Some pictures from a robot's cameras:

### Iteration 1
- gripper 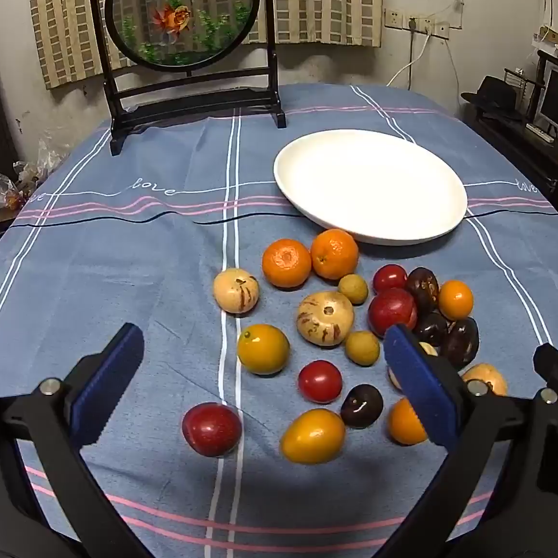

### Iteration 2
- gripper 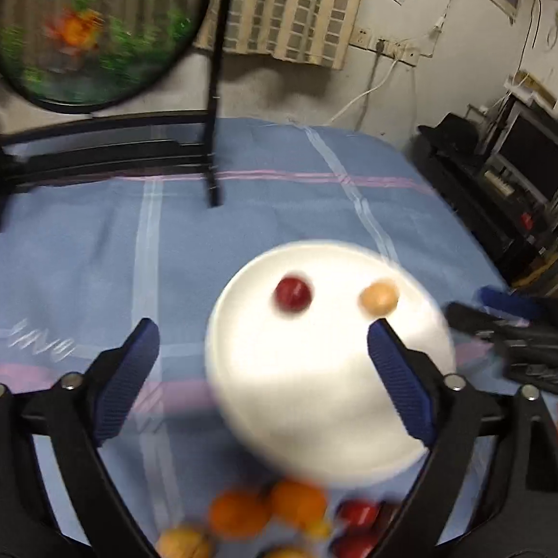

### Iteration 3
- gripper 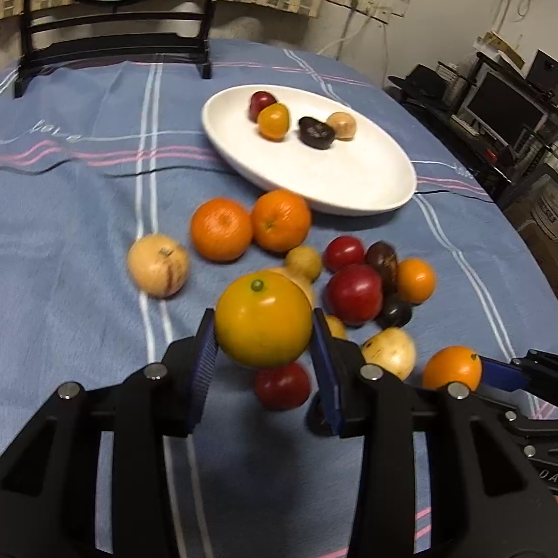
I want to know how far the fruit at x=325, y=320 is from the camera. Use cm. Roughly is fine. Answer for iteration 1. 21 cm
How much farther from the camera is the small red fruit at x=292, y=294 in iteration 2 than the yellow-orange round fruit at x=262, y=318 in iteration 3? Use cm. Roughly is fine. 18 cm
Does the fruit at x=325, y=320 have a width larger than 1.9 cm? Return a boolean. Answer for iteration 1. true
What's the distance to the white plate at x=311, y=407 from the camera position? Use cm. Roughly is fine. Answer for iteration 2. 23 cm
